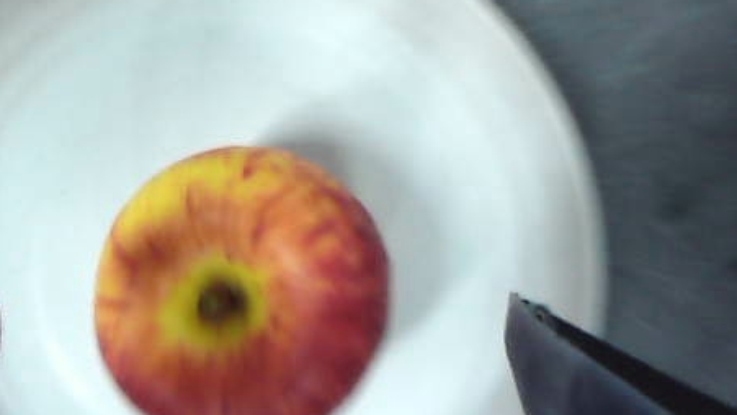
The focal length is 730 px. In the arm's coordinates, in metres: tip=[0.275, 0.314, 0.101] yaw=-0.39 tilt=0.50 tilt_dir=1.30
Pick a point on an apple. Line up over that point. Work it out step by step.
Apple: at (239, 294)
Spot straight below the gripper: (273, 307)
Error right in the image ≈ -0.007 m
Error up in the image ≈ 0.002 m
Image right, in the arm's axes = (cos(yaw), sin(yaw)) = (cos(-0.39), sin(-0.39)) = (0.925, -0.380)
Image up, in the arm's axes = (-sin(yaw), cos(yaw)) = (0.380, 0.925)
Move = error right * image right + error up * image up = -0.007 * (0.925, -0.380) + 0.002 * (0.380, 0.925) = (-0.006, 0.005) m
Goal = tip + move = (0.275, 0.314) + (-0.006, 0.005) = (0.269, 0.319) m
Length of the move = sqrt((-0.006)^2 + 0.005^2) = 0.008 m
Lined up before the move (within 0.02 m)? 0.008 < 0.02, so yes
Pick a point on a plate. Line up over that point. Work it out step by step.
Plate: at (226, 28)
Spot straight below the gripper: (273, 307)
Error right in the image ≈ -0.019 m
Error up in the image ≈ 0.080 m
Image right, in the arm's axes = (cos(yaw), sin(yaw)) = (cos(-0.39), sin(-0.39)) = (0.925, -0.380)
Image up, in the arm's axes = (-sin(yaw), cos(yaw)) = (0.380, 0.925)
Move = error right * image right + error up * image up = -0.019 * (0.925, -0.380) + 0.080 * (0.380, 0.925) = (0.013, 0.081) m
Goal = tip + move = (0.275, 0.314) + (0.013, 0.081) = (0.288, 0.395) m
Length of the move = sqrt(0.013^2 + 0.081^2) = 0.082 m
Lined up before the move (within 0.02 m)? 0.082 >= 0.02, so no
